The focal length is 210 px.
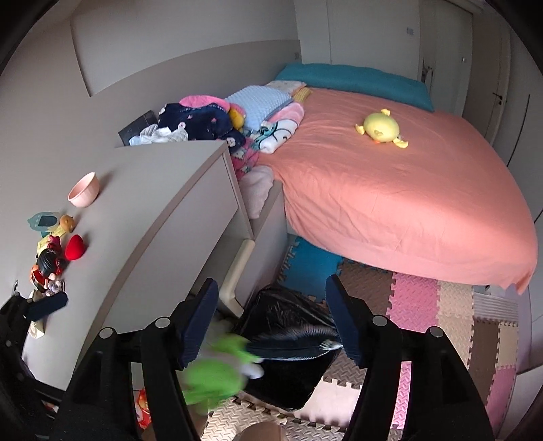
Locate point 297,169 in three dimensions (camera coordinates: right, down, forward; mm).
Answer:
(96, -221, 750)

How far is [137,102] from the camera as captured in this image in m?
0.55

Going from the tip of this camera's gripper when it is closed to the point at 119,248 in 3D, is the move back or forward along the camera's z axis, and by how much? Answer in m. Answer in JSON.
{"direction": "forward", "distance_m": 0.108}

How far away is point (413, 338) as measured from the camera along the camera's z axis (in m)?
0.07

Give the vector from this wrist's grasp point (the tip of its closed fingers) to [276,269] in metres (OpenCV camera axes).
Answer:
(0.024, 0.152, 0.843)

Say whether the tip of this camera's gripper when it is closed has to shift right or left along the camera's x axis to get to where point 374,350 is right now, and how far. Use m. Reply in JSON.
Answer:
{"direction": "right", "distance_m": 0.037}

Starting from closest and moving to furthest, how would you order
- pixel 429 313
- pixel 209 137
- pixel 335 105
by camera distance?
pixel 209 137
pixel 429 313
pixel 335 105

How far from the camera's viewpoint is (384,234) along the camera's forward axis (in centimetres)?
73.7

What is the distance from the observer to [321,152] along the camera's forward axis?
794mm

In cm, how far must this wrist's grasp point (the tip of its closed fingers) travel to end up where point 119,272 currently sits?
21.5

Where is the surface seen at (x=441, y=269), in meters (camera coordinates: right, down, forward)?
(0.788, 0.187, 0.717)

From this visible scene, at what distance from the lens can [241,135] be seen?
0.66m

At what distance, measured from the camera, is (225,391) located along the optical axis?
0.945 ft

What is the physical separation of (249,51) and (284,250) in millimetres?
1344

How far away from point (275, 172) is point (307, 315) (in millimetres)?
537

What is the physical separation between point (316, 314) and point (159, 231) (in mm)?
565

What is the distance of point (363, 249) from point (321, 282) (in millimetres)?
256

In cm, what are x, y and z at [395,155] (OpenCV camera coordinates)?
(54.2, -32.0, 75.4)

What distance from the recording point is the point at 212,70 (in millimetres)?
827

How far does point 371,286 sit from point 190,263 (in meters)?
0.84

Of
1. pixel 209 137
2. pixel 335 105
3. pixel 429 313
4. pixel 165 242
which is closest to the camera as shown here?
pixel 165 242

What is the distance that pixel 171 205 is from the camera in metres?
0.29

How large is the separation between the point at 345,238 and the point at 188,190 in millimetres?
695

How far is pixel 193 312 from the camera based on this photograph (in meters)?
0.08

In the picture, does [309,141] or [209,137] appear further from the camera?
[309,141]

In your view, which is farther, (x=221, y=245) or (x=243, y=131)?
(x=243, y=131)
